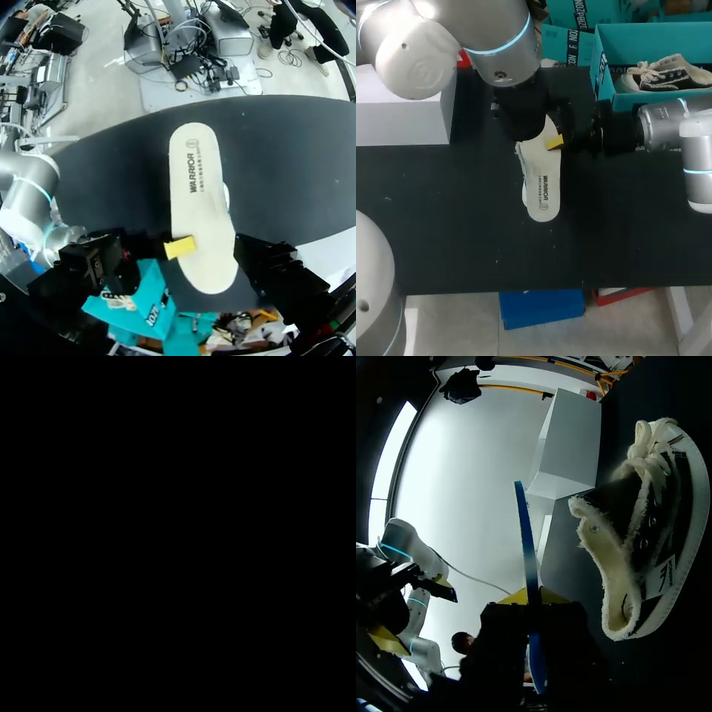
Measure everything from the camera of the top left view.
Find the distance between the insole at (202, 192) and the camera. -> about 19.2 cm
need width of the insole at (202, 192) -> about 7.1 cm
